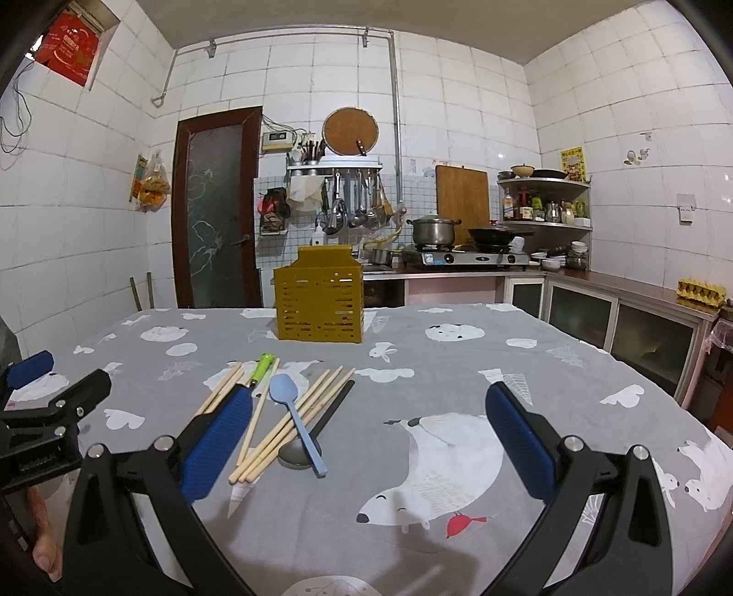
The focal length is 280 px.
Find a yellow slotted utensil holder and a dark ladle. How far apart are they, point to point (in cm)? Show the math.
Yellow slotted utensil holder: at (320, 297), depth ≈ 47.2 cm
Dark ladle: at (321, 424), depth ≈ 25.5 cm
Offset across the image ≈ 13.2 cm
Depth offset = 47.2 − 25.5 = 21.7 cm
Distance = √(offset across the image² + depth offset²) = √(13.2² + 21.7²) = 25.4 cm
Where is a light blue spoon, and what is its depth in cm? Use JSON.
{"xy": [296, 413], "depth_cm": 26.2}
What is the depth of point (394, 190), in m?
1.761
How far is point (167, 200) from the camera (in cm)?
150.6
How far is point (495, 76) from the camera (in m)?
1.689
